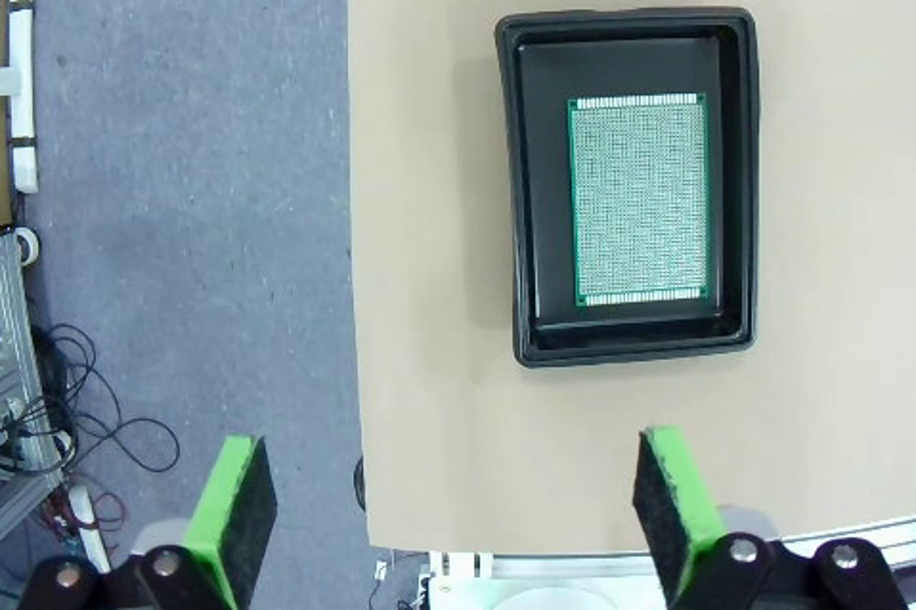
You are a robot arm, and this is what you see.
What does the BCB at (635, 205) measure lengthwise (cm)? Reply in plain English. Around 11.9 cm, longest side.
